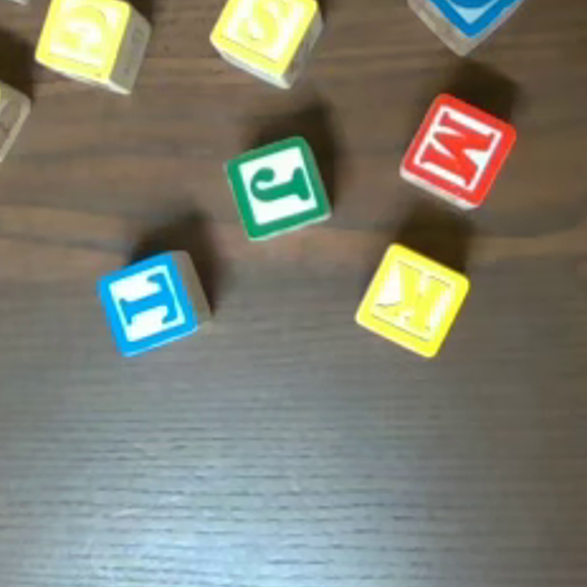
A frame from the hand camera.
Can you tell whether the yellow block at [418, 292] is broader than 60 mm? nope
